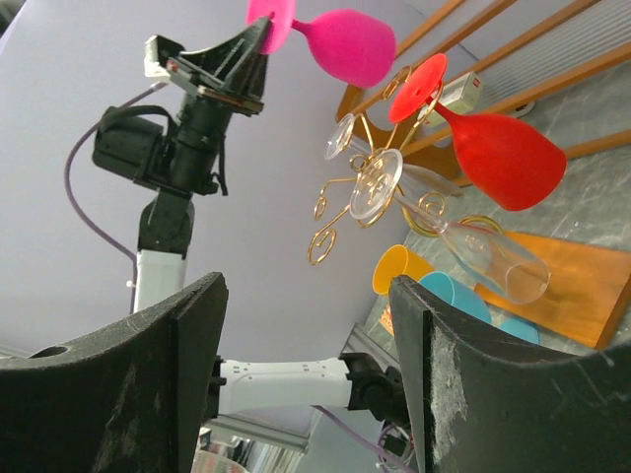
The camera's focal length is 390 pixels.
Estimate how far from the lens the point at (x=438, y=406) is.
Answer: 8.8 cm.
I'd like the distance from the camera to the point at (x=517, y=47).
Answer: 58.3 cm.
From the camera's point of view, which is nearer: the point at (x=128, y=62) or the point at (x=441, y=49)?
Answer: The point at (x=441, y=49).
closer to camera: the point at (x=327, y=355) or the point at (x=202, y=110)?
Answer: The point at (x=202, y=110).
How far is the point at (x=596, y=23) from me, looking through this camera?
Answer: 51.7 cm.
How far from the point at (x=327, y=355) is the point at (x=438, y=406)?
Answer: 87.3 cm.
